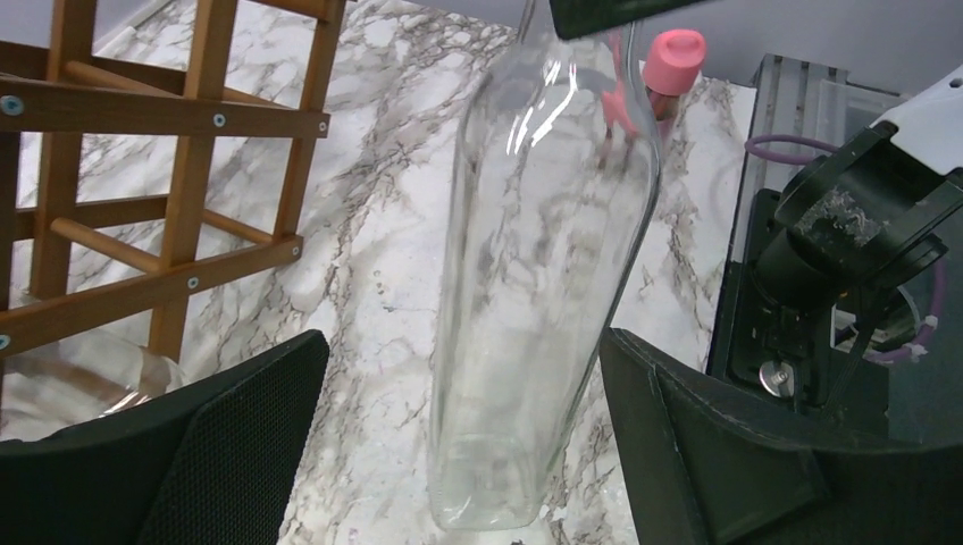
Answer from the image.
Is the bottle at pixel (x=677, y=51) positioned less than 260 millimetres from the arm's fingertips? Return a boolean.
false
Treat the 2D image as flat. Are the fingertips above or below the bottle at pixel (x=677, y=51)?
below
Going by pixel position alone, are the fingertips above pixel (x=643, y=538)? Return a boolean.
true
